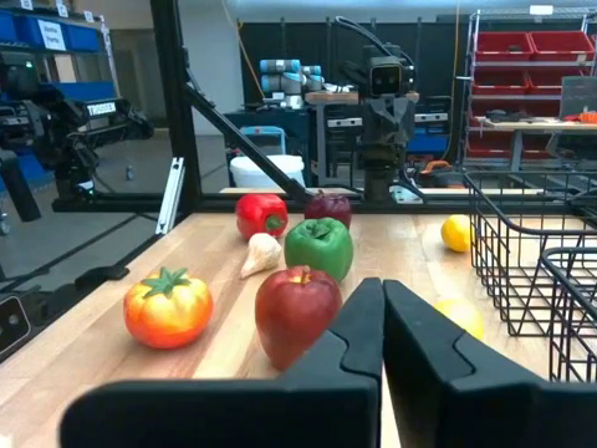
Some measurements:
To put the lemon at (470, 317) dead centre, is aiming the camera a bit more to the left the correct fix?
no

Which way should the gripper move sideways to back away from the red apple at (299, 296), right or left, from the camera's view?
right

If this photo were mirrored by mistake, on which side of the red apple would the lemon appear, right or left?
left

